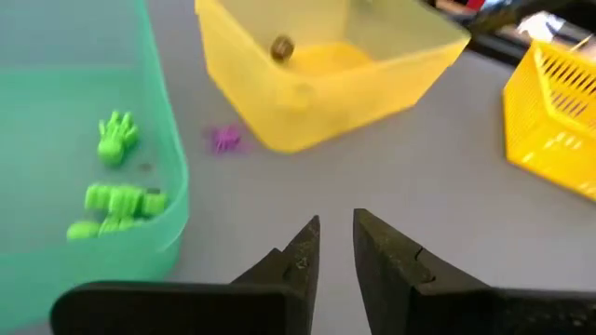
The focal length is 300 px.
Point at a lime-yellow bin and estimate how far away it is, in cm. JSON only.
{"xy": [377, 46], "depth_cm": 30.2}
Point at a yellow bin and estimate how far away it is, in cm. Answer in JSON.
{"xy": [545, 130], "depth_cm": 22.7}
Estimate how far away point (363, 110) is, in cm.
21.8
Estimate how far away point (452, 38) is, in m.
0.25
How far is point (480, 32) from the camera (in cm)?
37.1
